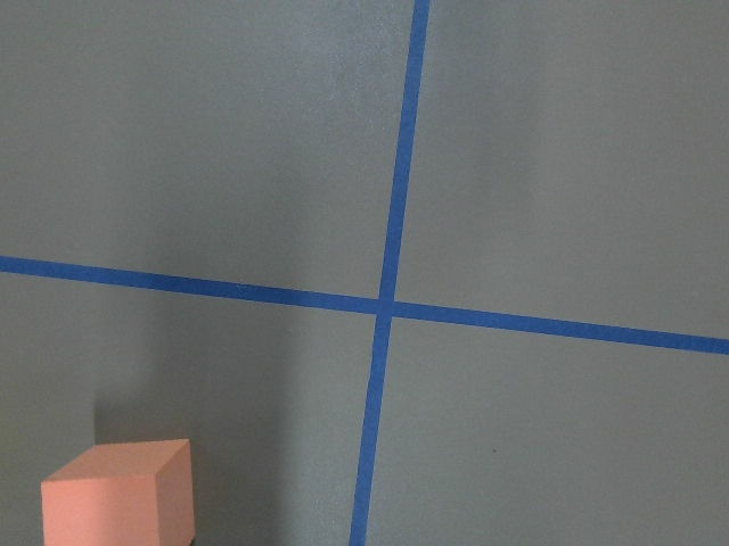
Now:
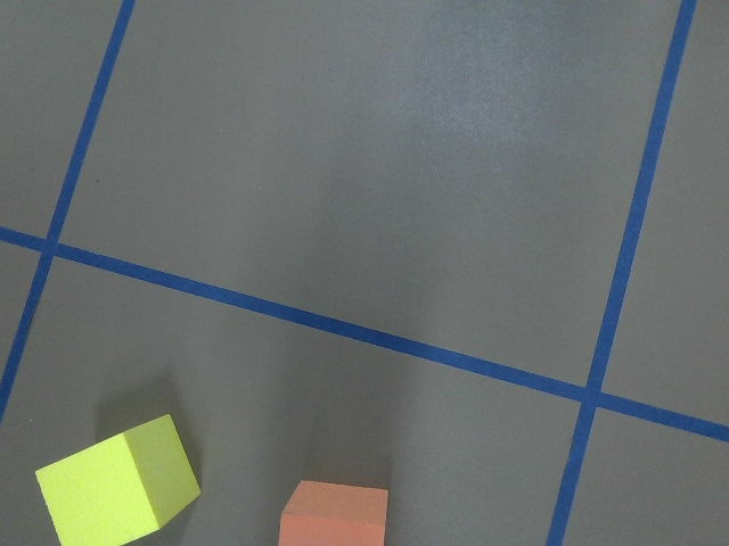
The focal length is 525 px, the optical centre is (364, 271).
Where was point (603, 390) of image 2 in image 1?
[395, 299]
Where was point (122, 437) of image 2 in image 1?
out of view
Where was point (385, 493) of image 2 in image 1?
[182, 442]
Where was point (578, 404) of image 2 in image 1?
[373, 317]
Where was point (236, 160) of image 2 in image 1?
out of view
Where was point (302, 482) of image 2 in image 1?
[94, 447]
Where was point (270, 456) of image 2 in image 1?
[57, 426]
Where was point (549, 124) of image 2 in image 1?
[307, 26]
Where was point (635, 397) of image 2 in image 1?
[428, 301]
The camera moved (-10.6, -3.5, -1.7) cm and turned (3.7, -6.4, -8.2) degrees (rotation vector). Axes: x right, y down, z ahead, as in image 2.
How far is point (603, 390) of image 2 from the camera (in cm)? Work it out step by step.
Same point in image 1: (395, 299)
Lens distortion: small
Without the rotation = (395, 299) rotated by (-3.7, 6.4, 8.2) degrees = (448, 342)
Disparity in x = 448 - 603 = -155 px
Pixels from centre = 448 - 364 = 84 px
Depth = (focal length * move right - pixels from centre * move ahead) / disparity = (525 * (-10.6) - 84 * (-1.7)) / (-155) = (-5565 - (-142.8)) / (-155) = -5422.2 / (-155) = 35.0 cm
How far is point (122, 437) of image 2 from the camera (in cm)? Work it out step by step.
Same point in image 1: out of view, so can't triangulate
Estimated depth ~ 31.2 cm
